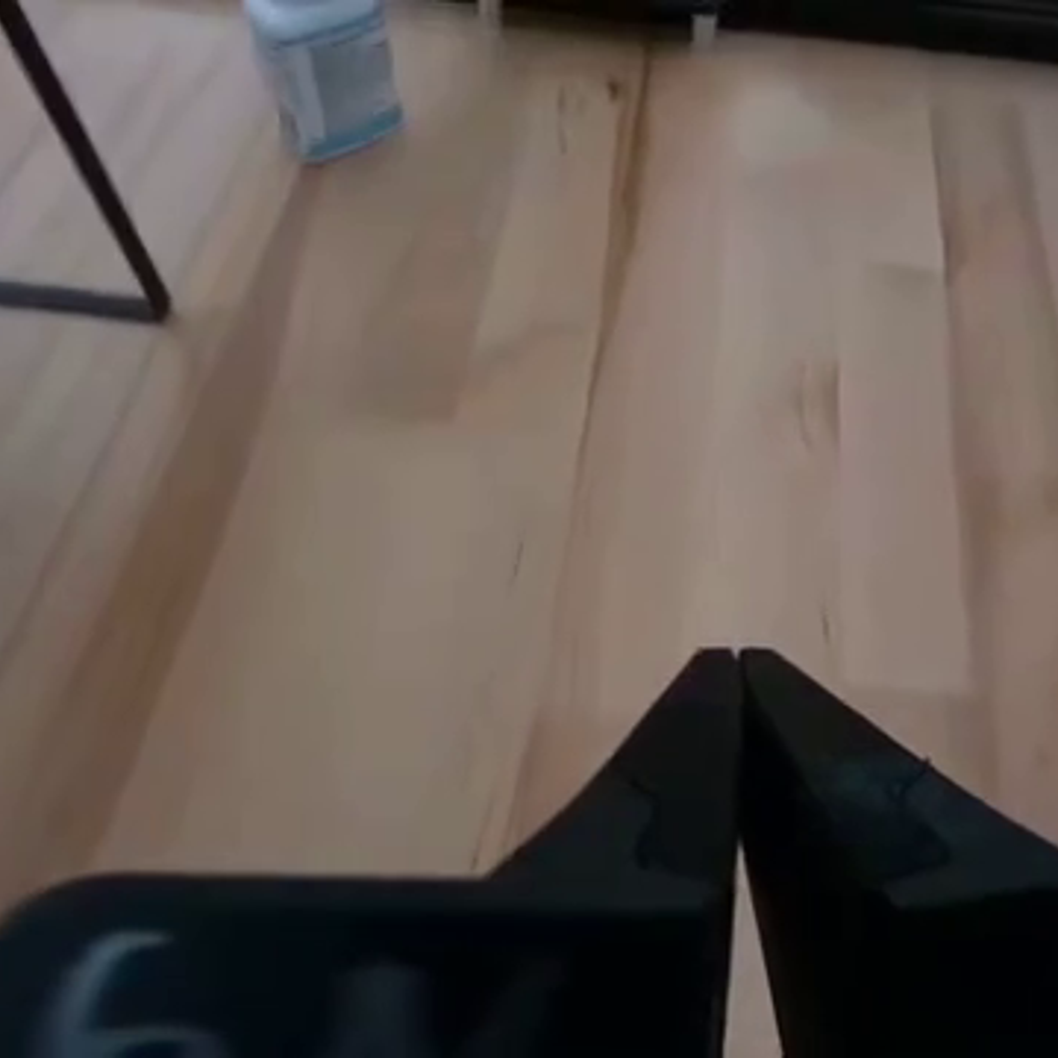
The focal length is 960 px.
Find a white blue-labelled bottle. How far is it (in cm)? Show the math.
Pixel: (324, 54)
Edge pixels: (271, 84), (389, 50)
Apparent span = √((389 − 271)² + (84 − 50)²) = 123 px
Actual span ≈ 5.0 cm
Distance from the camera = focal length × actual span / apparent span = 960 × 5.0 / 123 = 39.0 cm
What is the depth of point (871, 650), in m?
0.30
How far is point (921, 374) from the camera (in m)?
0.36
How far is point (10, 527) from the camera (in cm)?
30.6
